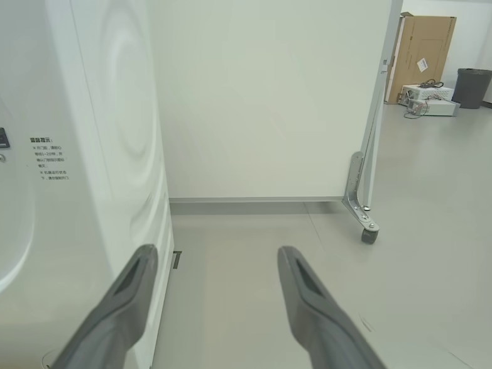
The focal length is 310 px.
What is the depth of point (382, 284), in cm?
75.5
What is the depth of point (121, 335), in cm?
7.4
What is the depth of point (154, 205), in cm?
62.0
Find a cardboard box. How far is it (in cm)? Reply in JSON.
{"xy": [422, 57], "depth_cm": 252.7}
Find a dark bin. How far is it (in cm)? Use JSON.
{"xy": [472, 85], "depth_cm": 243.6}
